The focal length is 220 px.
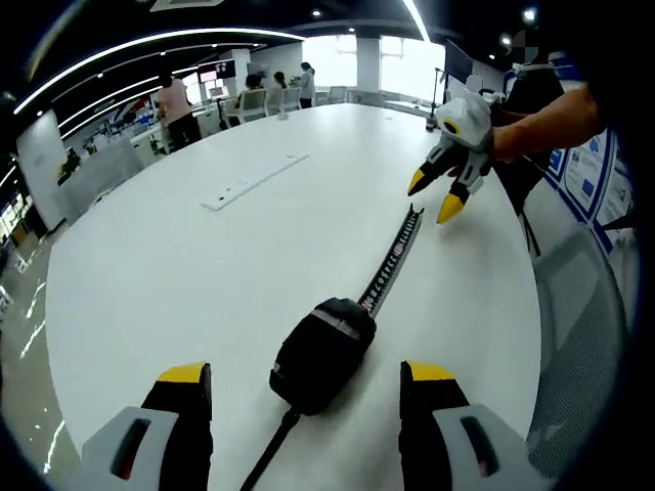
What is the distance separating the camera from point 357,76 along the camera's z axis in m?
3.720

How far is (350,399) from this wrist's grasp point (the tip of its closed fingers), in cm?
7.8

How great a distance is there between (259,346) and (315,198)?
0.261 meters

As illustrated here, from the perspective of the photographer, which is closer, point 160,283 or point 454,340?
point 454,340

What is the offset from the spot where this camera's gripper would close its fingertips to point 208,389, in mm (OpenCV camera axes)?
(-57, 6, -31)

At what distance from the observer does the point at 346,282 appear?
0.794 ft

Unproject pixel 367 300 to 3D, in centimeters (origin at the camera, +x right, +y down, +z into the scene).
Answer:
(5.5, 4.3, 22.0)

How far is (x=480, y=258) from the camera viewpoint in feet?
0.873

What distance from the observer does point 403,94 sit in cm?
343.7

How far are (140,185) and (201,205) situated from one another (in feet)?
1.219

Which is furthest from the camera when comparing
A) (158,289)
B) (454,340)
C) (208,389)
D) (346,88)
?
(346,88)

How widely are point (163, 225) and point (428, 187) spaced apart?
54.3 cm

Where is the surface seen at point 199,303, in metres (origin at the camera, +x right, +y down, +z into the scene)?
(-0.133, 0.050, 0.221)

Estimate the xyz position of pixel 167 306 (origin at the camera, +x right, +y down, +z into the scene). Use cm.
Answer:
(-17.8, 5.7, 21.5)

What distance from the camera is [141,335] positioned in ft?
0.607

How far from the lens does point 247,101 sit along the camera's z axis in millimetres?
2204

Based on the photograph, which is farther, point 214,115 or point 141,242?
point 214,115

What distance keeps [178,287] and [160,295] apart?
30mm

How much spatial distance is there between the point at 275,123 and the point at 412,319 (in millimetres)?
1005

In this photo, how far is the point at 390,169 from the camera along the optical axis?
1.529 ft

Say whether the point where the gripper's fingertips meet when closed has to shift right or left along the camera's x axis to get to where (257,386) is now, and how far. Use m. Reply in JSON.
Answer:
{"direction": "left", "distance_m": 0.054}

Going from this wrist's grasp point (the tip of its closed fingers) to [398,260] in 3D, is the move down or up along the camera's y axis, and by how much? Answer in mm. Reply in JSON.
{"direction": "up", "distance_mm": 57}

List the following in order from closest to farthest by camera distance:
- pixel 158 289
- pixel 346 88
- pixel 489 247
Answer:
pixel 158 289 < pixel 489 247 < pixel 346 88

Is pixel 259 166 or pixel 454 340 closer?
pixel 454 340

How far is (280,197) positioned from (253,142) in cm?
42.0

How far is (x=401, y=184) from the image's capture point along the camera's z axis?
16.19 inches

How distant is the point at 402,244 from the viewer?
0.274m
